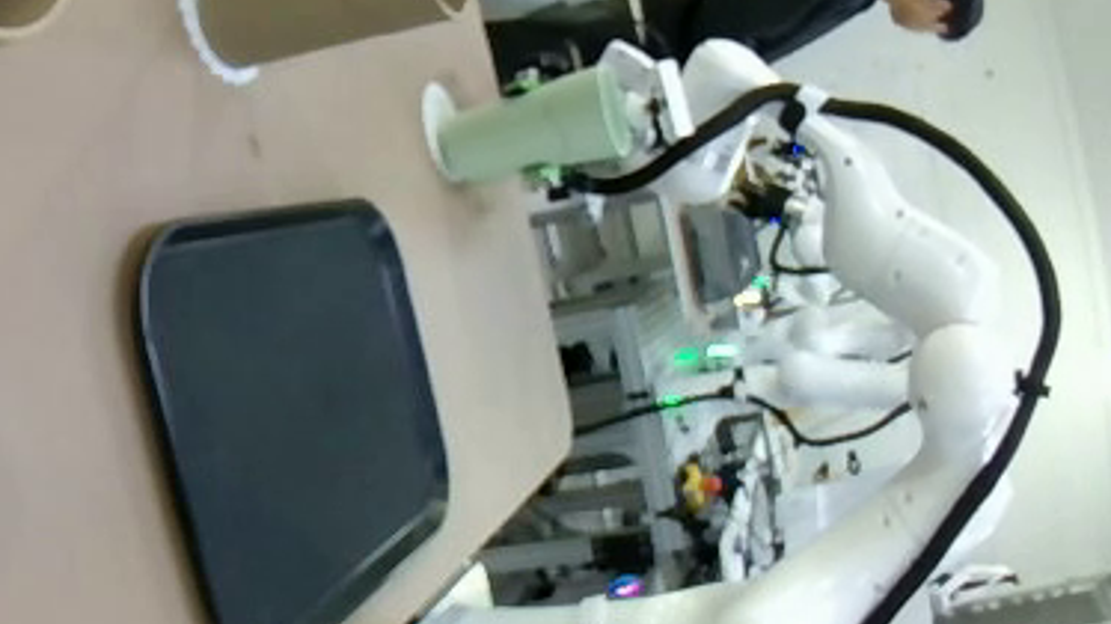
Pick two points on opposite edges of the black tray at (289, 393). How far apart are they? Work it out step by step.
Real size ≈ 26.1 cm
Edges: (250, 216), (343, 618)
Size in the image = √((343 - 250)² + (618 - 216)²) = 413 px
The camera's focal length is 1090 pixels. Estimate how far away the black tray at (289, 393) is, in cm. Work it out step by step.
Depth = focal length · real size / size in the image = 1090 · 26.1 / 413 = 68.9 cm
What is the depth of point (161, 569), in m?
0.538
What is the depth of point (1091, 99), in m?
3.890
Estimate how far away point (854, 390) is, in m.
2.358
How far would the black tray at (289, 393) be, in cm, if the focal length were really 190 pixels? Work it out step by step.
Depth = focal length · real size / size in the image = 190 · 26.1 / 413 = 12.0 cm
